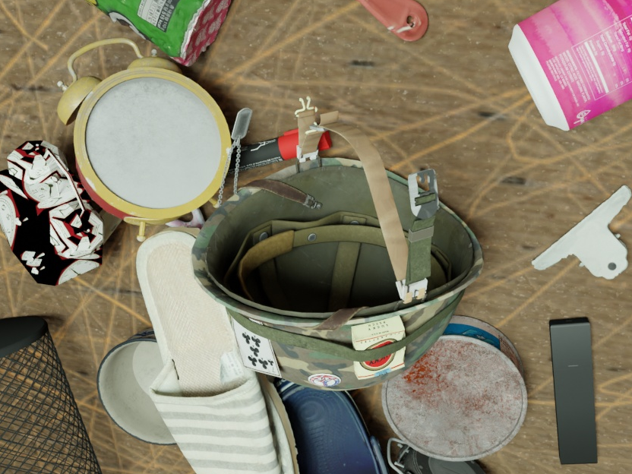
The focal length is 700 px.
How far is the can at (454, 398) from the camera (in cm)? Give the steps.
Endpoints: (381, 390), (526, 390)
Actual size ~ 13.5 cm
Apparent size = 526 - 381 = 145 px
Distance from the camera = focal length * actual size / apparent size = 700 * 13.5 / 145 = 65.2 cm
